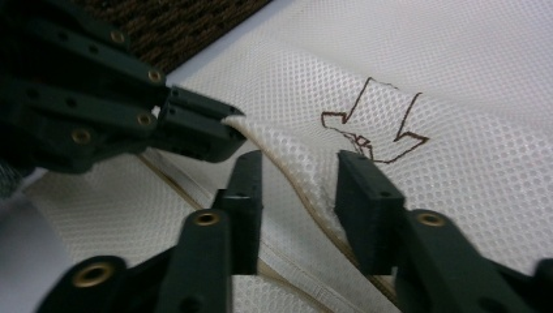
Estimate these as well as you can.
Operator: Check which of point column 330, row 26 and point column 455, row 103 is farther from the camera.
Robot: Point column 330, row 26
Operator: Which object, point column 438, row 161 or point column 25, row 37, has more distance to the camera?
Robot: Point column 438, row 161
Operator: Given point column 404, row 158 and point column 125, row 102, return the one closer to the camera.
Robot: Point column 125, row 102
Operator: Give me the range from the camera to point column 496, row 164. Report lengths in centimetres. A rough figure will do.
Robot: 14 cm
